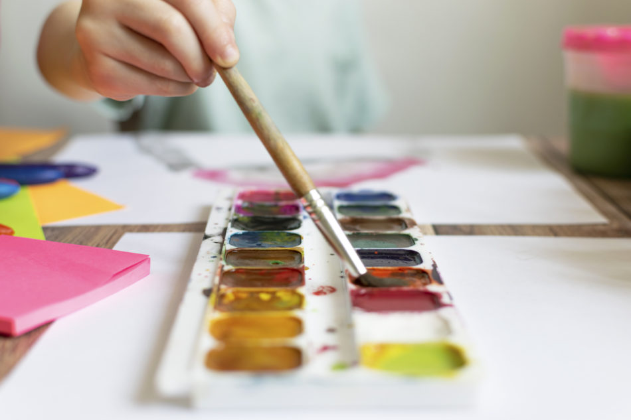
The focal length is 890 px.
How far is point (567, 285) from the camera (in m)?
0.352
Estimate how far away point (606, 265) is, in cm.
37.2
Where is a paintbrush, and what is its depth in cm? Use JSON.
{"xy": [293, 169], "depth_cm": 33.6}
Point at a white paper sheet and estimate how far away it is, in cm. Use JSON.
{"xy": [429, 184], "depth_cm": 47.8}
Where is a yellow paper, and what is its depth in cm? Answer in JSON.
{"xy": [67, 202], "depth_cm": 44.4}
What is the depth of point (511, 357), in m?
0.309
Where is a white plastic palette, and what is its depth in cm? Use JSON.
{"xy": [316, 311], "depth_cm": 31.4}
